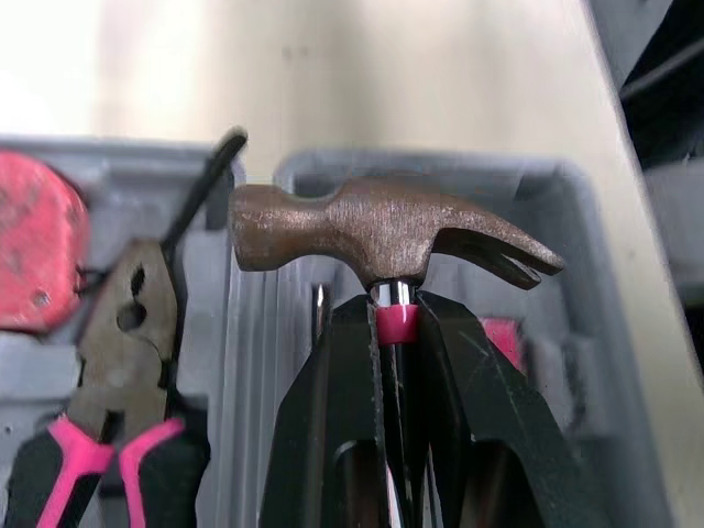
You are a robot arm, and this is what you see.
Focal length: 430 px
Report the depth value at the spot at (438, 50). 20.5 cm
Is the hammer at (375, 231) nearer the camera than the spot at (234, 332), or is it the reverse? The hammer at (375, 231)
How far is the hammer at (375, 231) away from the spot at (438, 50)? 15.0 cm
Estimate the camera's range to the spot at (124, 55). 19.5 cm
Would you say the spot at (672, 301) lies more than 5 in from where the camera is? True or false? True
